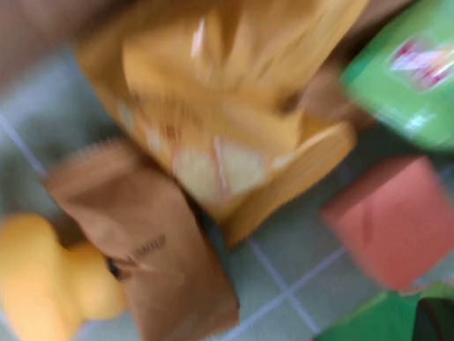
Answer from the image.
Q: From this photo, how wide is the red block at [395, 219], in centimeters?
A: Approximately 4.4 centimeters.
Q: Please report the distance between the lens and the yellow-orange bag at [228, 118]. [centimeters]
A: Approximately 18.0 centimeters.
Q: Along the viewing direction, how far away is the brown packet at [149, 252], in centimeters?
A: Approximately 19.1 centimeters.
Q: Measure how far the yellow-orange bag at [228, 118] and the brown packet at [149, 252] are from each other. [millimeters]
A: Approximately 55 millimeters.
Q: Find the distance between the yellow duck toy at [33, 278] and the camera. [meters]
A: Approximately 0.187 meters.
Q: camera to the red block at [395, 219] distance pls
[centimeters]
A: Approximately 20.7 centimeters.
